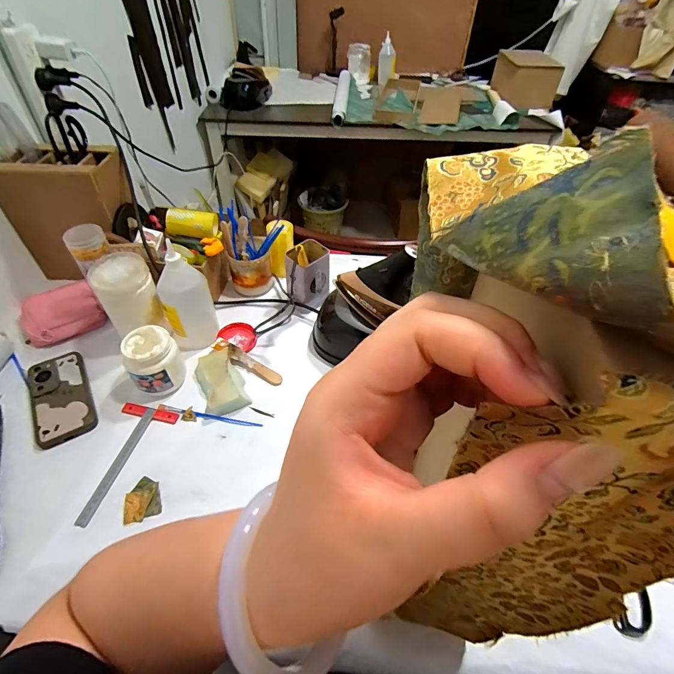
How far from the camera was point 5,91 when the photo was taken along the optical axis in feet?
2.076

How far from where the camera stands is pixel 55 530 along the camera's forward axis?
0.473m

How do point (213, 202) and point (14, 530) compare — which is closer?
point (14, 530)

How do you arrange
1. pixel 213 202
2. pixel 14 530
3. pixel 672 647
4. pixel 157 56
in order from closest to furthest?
pixel 672 647 → pixel 14 530 → pixel 157 56 → pixel 213 202

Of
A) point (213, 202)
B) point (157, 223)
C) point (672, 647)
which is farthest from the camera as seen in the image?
point (213, 202)

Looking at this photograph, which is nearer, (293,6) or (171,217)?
(171,217)

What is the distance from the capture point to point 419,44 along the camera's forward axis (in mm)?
1829

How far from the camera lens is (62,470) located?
20.65 inches

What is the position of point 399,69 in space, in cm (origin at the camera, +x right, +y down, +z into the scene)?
(31.6, -134.6, 190.2)

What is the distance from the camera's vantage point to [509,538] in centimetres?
10.3

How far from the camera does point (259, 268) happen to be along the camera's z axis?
0.736 m

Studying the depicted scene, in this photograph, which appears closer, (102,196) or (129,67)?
(102,196)

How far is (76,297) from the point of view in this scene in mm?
689

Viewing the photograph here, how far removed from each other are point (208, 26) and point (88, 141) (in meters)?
1.237

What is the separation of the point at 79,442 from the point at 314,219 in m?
1.667

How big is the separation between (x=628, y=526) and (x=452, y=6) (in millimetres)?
2226

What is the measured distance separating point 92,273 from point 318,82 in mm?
1610

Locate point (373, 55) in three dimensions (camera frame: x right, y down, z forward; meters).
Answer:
(0.172, -1.339, 1.793)

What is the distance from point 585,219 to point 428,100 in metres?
1.764

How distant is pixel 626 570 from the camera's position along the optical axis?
0.631ft

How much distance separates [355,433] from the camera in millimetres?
129

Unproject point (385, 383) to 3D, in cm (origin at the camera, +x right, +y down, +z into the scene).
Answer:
(1.6, 1.5, 12.8)

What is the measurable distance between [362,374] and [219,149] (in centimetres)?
163.8
